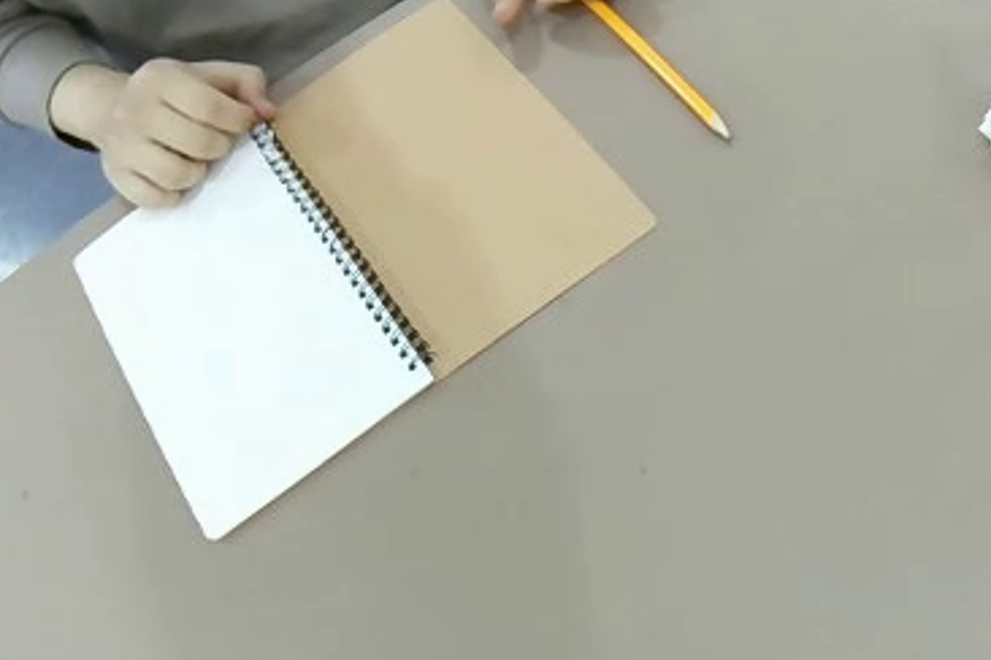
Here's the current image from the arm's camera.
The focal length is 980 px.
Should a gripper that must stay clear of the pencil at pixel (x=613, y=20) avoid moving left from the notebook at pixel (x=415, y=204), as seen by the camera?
no
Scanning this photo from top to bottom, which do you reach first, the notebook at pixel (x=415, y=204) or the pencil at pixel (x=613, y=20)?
the pencil
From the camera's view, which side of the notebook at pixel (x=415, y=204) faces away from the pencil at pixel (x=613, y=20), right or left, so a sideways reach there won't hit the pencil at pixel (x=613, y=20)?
left
